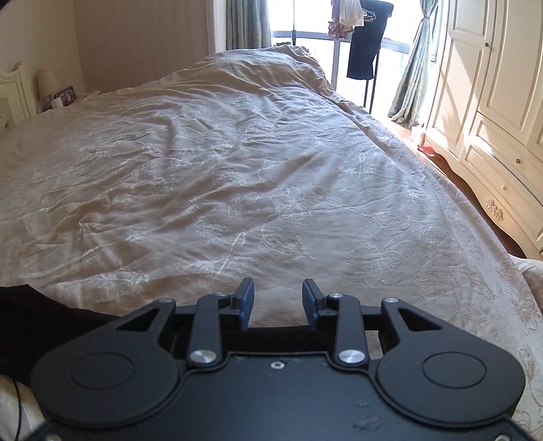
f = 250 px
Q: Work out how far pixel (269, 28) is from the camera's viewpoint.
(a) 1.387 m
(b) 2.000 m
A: b
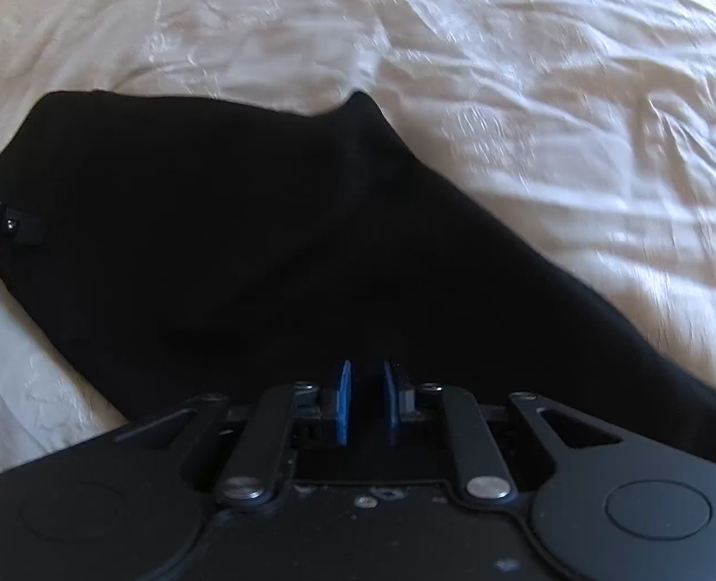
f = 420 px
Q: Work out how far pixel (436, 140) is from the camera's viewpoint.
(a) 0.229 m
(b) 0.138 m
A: a
